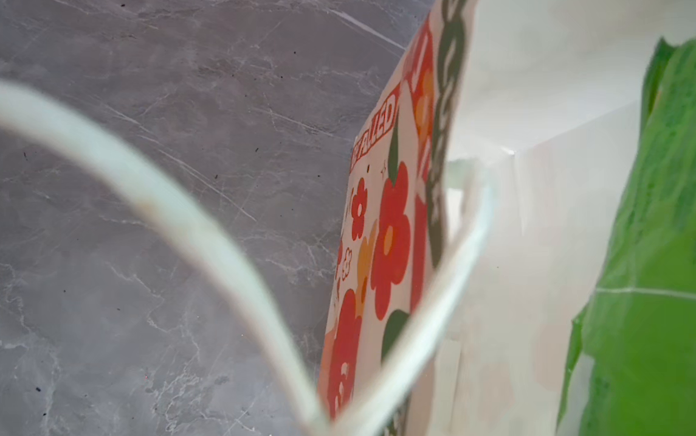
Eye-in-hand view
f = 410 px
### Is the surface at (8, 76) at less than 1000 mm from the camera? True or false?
True.

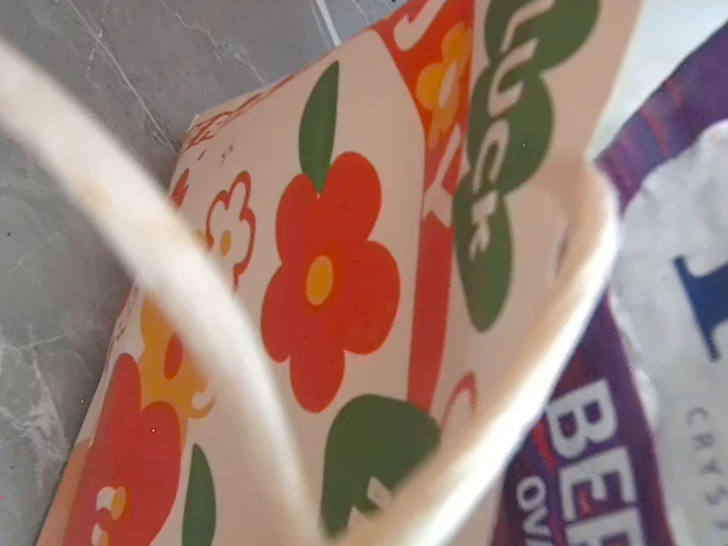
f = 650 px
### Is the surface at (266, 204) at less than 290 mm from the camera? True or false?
True.

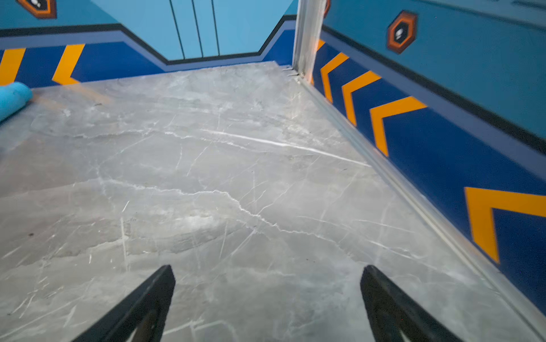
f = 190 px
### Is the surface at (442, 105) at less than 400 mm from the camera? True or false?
True.

